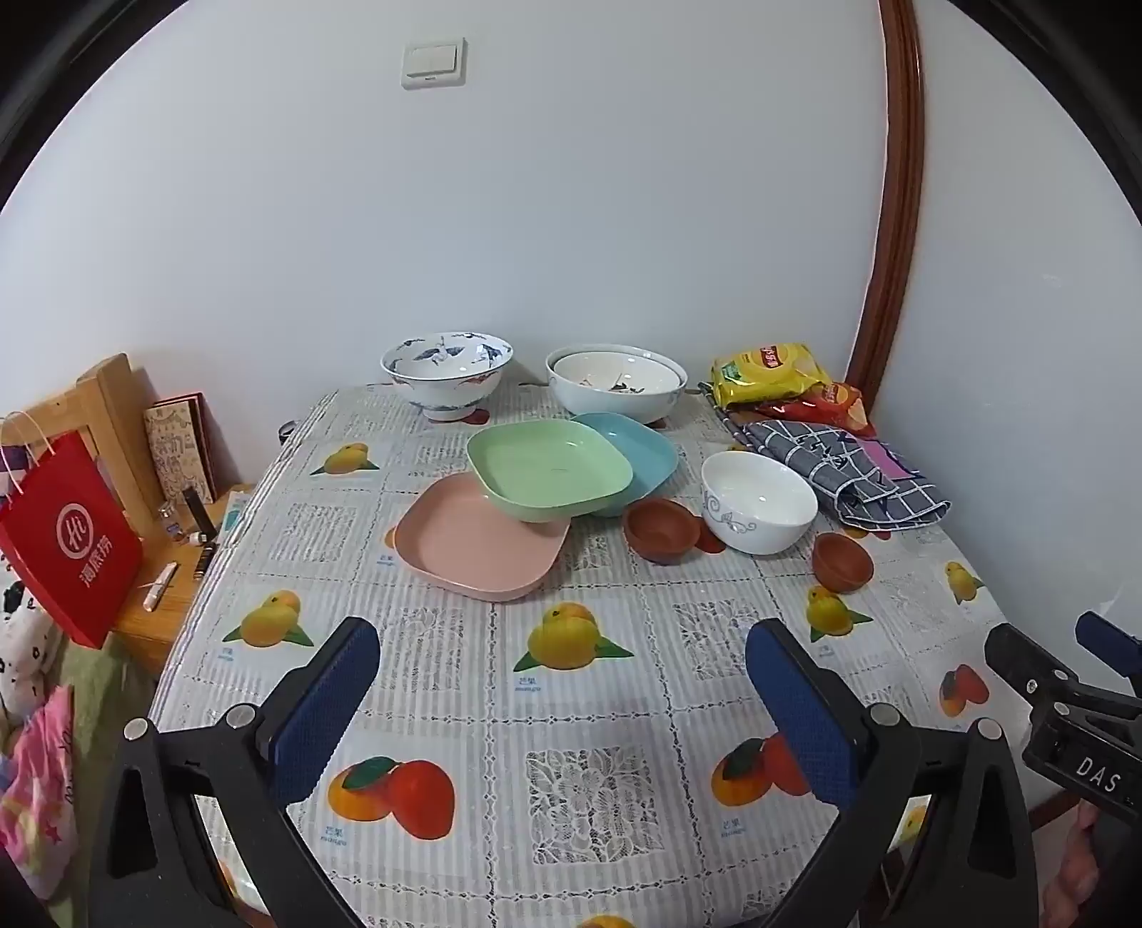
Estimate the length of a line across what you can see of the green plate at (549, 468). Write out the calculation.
True size ≈ 14.2 cm
Edge pixels: (479, 479), (627, 459)
Size in pixels = √((627 − 479)² + (479 − 459)²) = 149 px
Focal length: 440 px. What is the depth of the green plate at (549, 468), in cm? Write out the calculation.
Distance = focal length × true size ÷ size in pixels = 440 × 14.2 ÷ 149 = 41.9 cm
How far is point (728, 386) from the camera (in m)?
0.605
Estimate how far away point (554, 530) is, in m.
0.390
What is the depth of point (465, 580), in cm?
35.3
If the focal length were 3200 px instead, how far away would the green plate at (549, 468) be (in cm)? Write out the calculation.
Distance = focal length × true size ÷ size in pixels = 3200 × 14.2 ÷ 149 = 305.0 cm
